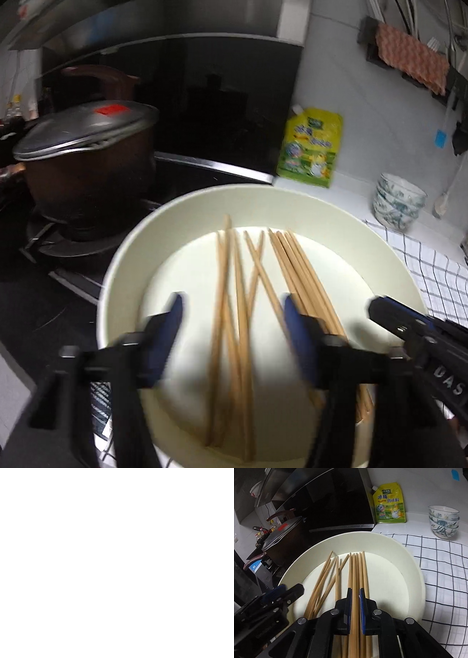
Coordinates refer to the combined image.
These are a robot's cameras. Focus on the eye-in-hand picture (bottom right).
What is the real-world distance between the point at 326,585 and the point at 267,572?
54.2cm

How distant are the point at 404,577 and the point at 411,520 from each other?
32.1 cm

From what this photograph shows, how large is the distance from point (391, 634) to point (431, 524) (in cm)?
35.7

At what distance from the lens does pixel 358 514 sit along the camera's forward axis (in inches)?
16.31

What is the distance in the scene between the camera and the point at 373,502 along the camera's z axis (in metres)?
0.378

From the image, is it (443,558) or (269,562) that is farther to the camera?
(269,562)

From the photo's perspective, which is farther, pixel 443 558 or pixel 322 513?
pixel 322 513

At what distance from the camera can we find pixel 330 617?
69 mm

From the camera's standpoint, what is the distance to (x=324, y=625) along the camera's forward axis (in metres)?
0.060

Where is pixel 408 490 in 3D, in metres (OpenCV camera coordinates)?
(0.220, -0.290, 0.289)

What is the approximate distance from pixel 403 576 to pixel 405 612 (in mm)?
73

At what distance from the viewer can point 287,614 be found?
0.190 meters

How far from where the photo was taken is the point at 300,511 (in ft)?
1.851

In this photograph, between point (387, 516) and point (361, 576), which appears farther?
point (387, 516)

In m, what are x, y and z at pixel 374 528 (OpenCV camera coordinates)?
(0.094, -0.143, 0.404)

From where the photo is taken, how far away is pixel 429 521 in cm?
31.7

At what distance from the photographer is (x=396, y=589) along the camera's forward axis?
173 millimetres
